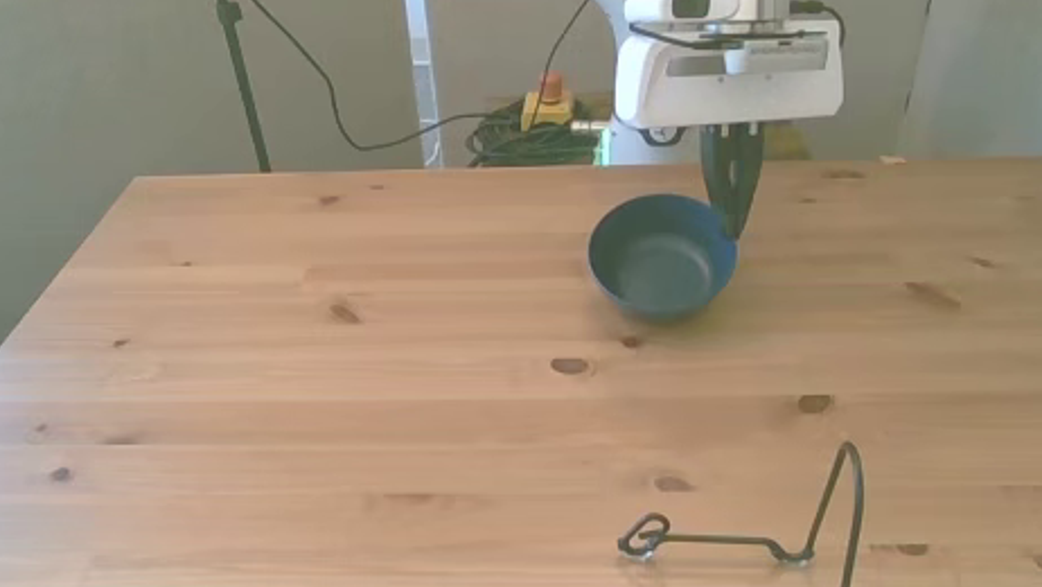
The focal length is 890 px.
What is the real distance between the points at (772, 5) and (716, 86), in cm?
7.3
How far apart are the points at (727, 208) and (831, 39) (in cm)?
16.2
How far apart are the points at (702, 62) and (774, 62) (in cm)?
6.6
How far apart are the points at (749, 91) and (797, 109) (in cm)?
4.9
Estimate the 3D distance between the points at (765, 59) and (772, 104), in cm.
3.7
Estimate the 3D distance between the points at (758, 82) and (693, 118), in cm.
6.4
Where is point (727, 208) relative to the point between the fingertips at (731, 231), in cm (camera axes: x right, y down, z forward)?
-0.8, -1.9, -1.9
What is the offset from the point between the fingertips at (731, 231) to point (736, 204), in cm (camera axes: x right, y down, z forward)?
0.0, -2.2, -1.7
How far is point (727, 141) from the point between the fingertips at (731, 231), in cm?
8.0
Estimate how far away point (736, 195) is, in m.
0.735
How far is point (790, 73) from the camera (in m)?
0.722
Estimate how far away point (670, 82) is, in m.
0.687
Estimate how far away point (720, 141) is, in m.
0.720
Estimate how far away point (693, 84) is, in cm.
69.4
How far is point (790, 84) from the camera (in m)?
0.724
